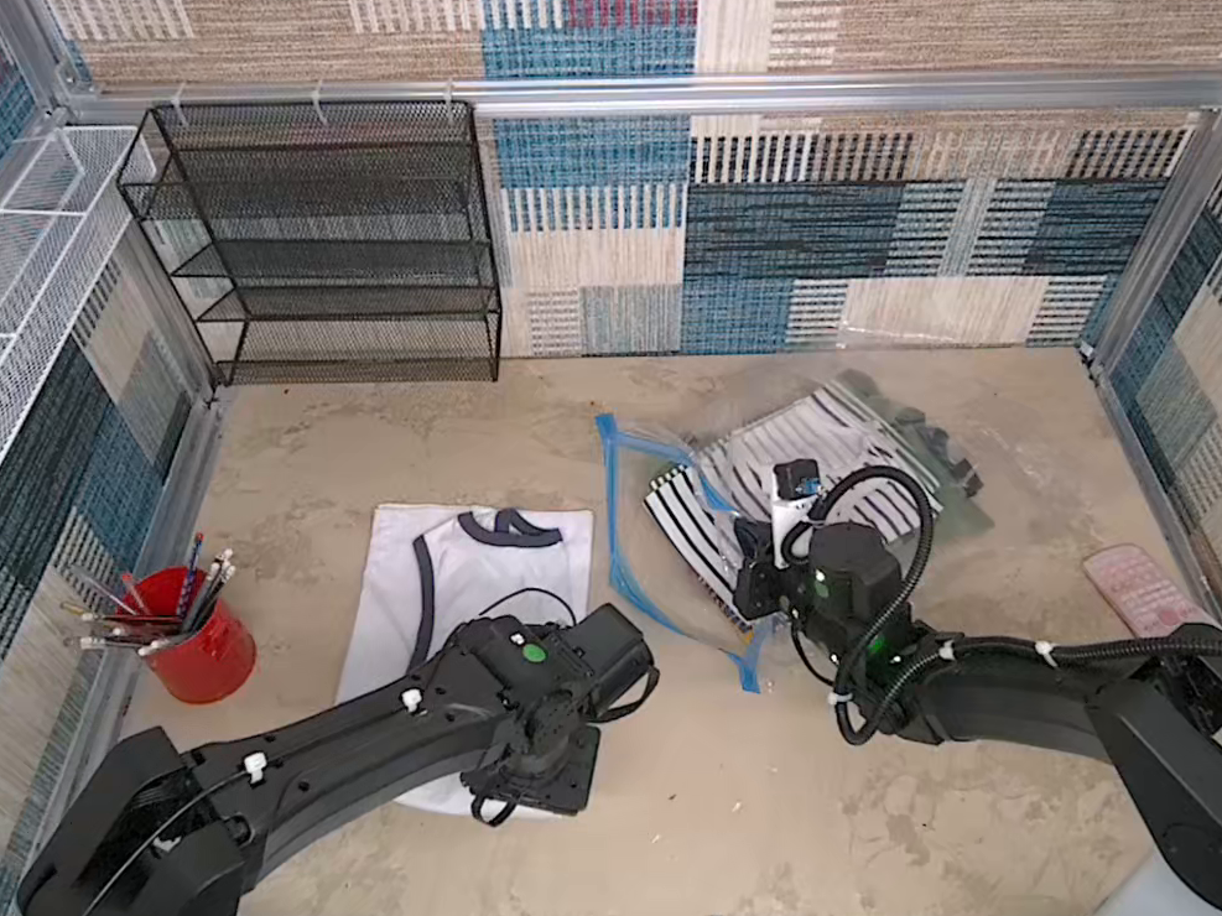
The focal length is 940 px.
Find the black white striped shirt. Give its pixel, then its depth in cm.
(852, 462), 107.7 cm
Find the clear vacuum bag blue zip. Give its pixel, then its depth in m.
(814, 511), 0.785 m
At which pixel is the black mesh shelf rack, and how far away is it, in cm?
(300, 240), 111.9 cm
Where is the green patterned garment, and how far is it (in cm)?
(956, 475), 108.9 cm
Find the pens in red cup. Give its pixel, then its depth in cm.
(181, 624), 90.2 cm
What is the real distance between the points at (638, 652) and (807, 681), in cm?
31.8
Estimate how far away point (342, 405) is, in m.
1.195
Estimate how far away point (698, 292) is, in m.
1.191
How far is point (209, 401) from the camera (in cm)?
123.7
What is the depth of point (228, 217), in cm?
109.3
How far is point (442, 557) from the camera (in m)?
1.030
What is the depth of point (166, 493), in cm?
117.0
